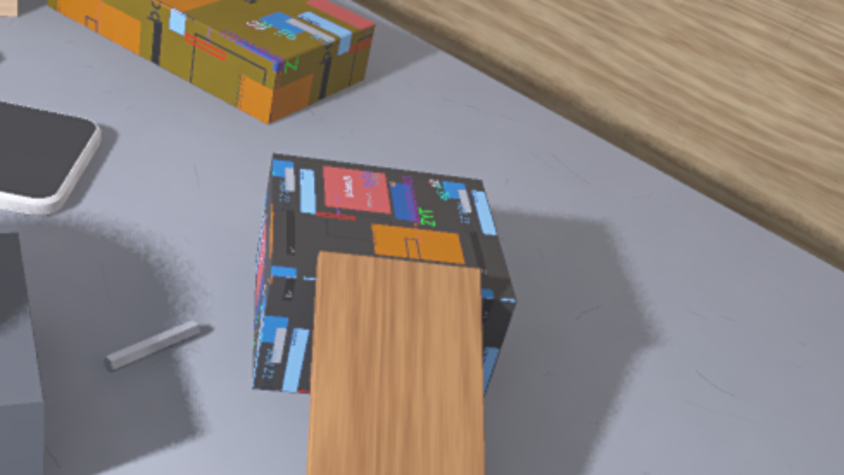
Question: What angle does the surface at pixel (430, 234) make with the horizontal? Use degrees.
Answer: 0

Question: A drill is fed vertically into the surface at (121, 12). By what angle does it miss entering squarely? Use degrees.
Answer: 90

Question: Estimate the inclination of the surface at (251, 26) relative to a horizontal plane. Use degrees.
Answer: 0

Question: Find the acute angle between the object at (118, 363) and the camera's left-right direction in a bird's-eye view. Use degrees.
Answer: 47

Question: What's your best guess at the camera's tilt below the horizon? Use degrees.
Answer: 33

